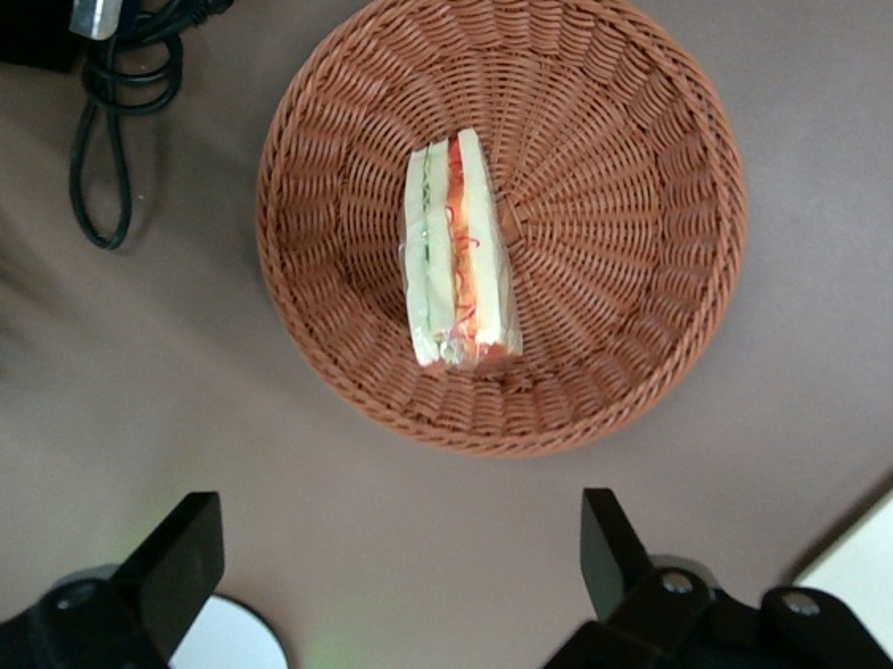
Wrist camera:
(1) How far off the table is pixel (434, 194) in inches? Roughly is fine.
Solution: approximately 2 inches
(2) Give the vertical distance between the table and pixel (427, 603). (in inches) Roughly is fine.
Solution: approximately 0 inches
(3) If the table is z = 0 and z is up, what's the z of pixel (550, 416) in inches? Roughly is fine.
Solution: approximately 2 inches
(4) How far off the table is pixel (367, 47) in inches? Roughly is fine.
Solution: approximately 2 inches
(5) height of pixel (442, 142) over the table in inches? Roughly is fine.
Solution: approximately 1 inch
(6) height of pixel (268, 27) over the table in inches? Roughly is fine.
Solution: approximately 0 inches
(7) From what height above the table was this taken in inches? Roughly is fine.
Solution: approximately 17 inches
